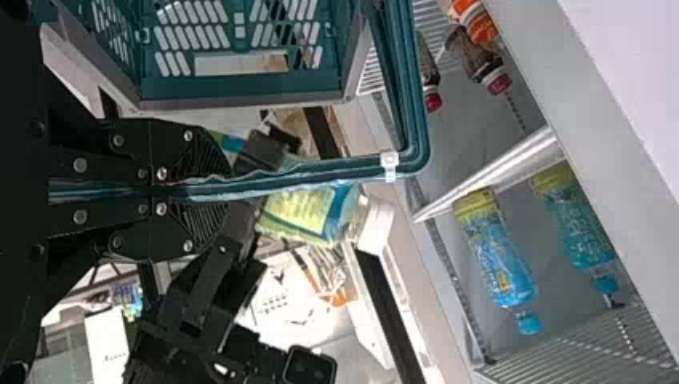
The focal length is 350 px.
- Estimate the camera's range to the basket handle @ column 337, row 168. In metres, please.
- 0.160 meters
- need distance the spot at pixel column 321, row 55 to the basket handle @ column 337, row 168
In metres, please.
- 0.226 meters
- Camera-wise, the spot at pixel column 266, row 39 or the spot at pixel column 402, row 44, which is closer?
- The spot at pixel column 402, row 44
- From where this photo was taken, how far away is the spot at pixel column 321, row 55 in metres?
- 0.347 meters
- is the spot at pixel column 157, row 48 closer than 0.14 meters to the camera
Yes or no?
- No
